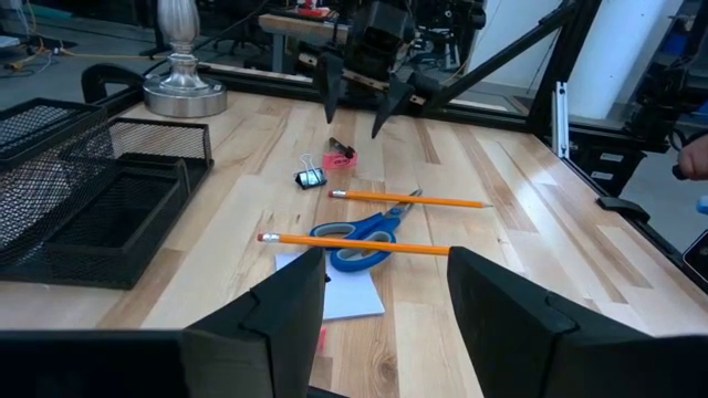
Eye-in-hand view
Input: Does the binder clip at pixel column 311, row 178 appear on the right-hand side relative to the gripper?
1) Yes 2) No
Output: 2)
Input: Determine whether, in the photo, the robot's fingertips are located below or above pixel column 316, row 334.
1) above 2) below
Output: 1)
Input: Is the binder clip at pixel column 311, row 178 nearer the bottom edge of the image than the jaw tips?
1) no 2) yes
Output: 1)
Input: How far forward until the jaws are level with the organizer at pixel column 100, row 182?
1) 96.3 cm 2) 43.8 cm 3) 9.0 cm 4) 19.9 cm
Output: 4)
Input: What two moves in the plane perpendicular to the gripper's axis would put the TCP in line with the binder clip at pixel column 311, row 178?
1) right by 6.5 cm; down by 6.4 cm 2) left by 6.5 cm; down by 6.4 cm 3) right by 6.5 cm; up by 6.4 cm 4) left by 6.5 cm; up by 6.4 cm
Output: 2)
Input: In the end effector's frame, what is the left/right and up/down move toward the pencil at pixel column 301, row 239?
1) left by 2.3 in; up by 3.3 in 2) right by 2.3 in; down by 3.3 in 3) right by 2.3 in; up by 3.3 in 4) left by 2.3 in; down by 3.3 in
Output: 4)
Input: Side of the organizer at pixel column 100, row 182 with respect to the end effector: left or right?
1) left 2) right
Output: 1)
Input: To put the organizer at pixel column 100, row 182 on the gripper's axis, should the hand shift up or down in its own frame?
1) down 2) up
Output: 1)
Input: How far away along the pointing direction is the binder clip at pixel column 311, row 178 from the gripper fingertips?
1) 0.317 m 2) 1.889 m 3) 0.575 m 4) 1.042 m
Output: 1)
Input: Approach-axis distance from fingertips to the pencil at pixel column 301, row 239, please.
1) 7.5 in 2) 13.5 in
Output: 1)
